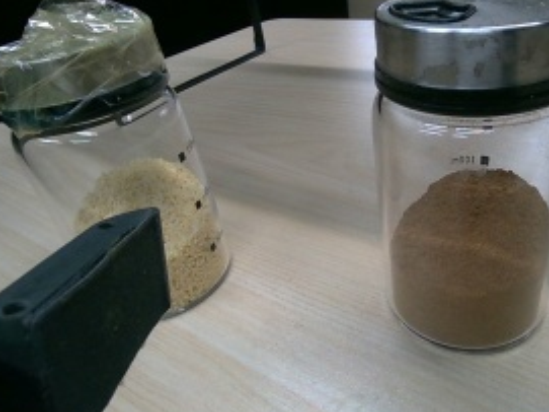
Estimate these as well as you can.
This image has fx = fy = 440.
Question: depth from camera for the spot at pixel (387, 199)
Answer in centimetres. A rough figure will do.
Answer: About 13 cm.

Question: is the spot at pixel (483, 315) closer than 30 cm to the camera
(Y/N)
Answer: Y.

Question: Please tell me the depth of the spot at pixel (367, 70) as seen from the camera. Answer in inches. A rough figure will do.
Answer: About 16 in.

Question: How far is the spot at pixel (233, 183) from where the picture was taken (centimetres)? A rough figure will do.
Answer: About 27 cm.

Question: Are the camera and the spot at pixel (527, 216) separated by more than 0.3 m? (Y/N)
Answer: N.

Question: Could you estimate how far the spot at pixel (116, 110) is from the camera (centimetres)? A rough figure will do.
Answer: About 15 cm.

